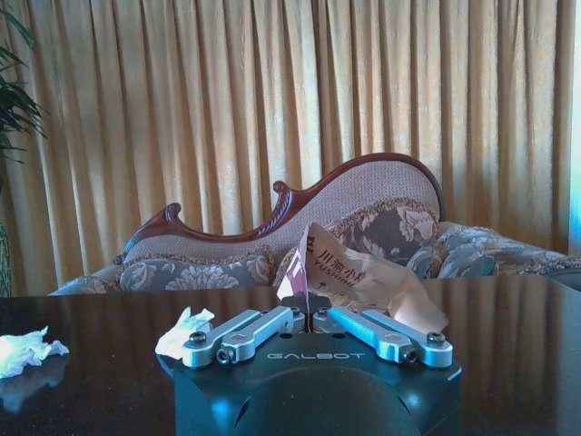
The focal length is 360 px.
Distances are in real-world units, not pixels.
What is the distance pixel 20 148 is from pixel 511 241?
9.414ft

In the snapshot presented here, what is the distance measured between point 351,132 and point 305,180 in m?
0.433

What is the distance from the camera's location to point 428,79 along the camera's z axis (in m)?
2.241

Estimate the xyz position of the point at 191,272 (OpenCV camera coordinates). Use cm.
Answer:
(-42.9, 23.7, 160.0)

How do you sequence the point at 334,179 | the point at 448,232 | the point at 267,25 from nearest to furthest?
the point at 448,232 → the point at 334,179 → the point at 267,25

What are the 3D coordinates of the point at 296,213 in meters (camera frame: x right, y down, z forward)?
(0.051, -0.037, 1.815)

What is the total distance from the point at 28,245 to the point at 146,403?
2703 millimetres

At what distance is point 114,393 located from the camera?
1.134 ft

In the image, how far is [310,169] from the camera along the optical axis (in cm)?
227.4

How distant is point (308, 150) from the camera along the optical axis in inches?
89.36

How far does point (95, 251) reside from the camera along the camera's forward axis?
2456mm

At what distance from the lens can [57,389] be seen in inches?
14.10

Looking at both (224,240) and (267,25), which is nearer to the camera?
(224,240)

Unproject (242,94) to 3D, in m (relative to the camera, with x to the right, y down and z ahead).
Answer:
(-0.279, -0.809, 2.274)

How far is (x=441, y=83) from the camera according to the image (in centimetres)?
224.1

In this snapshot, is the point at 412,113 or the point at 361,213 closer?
the point at 361,213

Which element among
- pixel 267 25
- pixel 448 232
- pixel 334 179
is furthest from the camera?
pixel 267 25

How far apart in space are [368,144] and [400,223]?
97.2 centimetres

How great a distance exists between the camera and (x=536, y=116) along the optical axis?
2232mm

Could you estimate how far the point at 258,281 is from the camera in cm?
158.5

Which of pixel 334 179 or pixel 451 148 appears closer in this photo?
pixel 334 179

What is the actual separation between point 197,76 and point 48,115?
1.041 m

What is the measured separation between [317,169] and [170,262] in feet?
3.594
